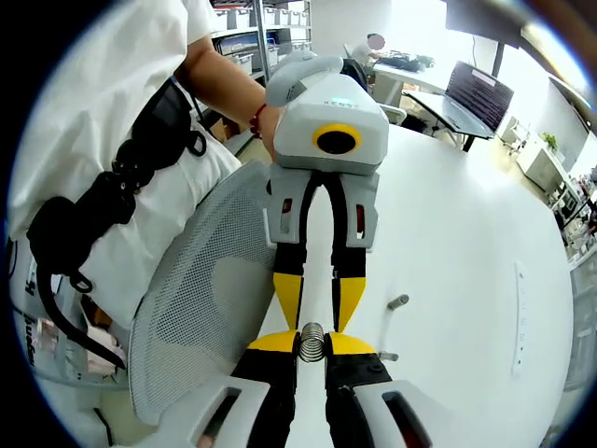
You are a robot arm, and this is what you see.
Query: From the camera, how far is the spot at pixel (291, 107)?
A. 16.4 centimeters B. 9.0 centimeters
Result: B. 9.0 centimeters
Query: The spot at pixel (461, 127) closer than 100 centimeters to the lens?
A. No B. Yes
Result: B. Yes
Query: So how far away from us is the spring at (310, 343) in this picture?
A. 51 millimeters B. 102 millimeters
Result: B. 102 millimeters
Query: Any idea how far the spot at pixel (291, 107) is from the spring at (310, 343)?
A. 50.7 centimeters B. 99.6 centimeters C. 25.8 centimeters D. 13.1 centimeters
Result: D. 13.1 centimeters
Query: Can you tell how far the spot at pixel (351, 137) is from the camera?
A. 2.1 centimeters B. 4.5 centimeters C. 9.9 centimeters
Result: C. 9.9 centimeters
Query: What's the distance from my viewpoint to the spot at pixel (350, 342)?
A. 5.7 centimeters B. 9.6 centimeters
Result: B. 9.6 centimeters
